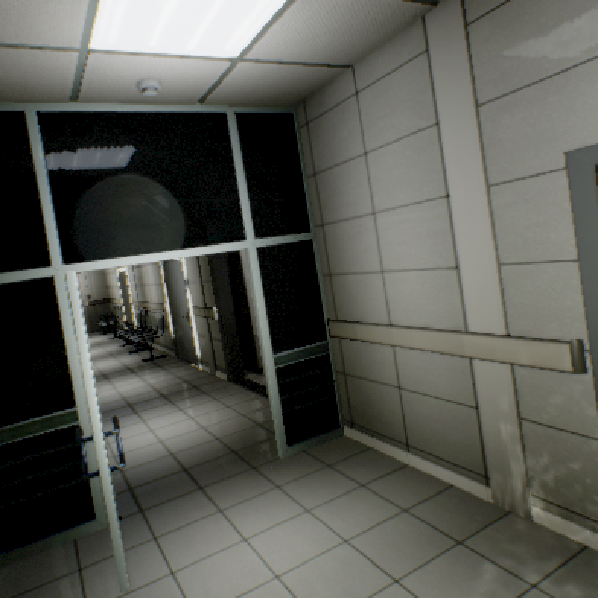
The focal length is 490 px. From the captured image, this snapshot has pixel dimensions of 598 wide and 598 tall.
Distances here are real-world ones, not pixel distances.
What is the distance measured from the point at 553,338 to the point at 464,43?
1824mm

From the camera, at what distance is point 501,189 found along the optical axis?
2.85 meters

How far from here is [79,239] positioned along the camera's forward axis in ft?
12.5

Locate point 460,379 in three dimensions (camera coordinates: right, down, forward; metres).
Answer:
(1.14, 0.56, 3.45)

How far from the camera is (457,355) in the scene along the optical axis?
3368 millimetres

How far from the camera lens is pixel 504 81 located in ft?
8.83

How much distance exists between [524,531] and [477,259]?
1684mm

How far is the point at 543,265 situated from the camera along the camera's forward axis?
272cm

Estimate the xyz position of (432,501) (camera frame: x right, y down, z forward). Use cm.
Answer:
(96, 142, 353)

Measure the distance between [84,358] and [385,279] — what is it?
229 centimetres

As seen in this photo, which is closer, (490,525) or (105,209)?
(490,525)

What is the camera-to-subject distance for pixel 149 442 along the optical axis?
5.69m

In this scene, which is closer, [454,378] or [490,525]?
[490,525]

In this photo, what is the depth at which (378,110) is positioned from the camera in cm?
365

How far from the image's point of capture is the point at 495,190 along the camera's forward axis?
2894 mm

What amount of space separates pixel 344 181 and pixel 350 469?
247 centimetres

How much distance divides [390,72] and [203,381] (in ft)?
19.8

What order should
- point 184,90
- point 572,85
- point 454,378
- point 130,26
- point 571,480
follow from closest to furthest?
point 572,85
point 130,26
point 571,480
point 454,378
point 184,90

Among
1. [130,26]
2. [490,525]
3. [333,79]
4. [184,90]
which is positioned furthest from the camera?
[333,79]

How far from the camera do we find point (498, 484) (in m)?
3.31

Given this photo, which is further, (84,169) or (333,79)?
(333,79)

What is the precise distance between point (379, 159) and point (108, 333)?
51.4 feet

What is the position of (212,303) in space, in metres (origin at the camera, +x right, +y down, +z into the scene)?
(-1.40, 0.05, 8.01)
